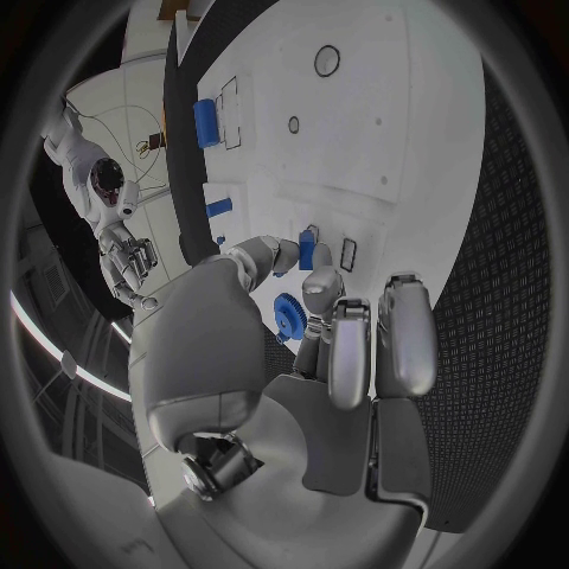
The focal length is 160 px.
How far does pixel (356, 283) lie from the point of view of this shot (mm)? Reply in plain English.
=> It's about 125 mm away.
which of pixel (378, 162) and pixel (369, 245) does the camera see from farther away
Reply in plain English.
=> Pixel (369, 245) is further.
How do pixel (267, 294) and pixel (309, 173) compare, which is closer to the camera? Reply in plain English.
=> It's pixel (309, 173).
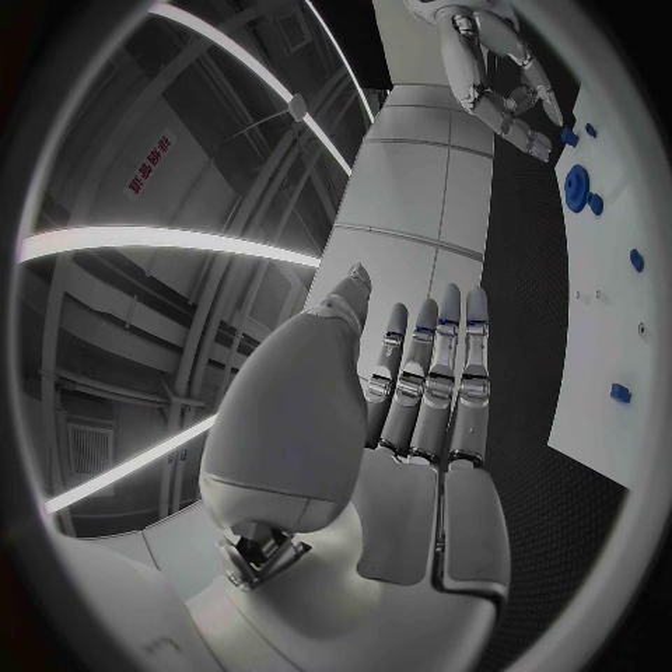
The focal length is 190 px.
How far does pixel (300, 136) lie from the point of view of this shot (mm)? Reply in plain English.
=> It's about 2046 mm away.
which of pixel (196, 455) and pixel (424, 247) does the camera see from farther away
Reply in plain English.
=> Pixel (196, 455) is further.
How do pixel (231, 167) and pixel (290, 196) compare, which is closer to the camera? Reply in plain English.
=> It's pixel (231, 167).
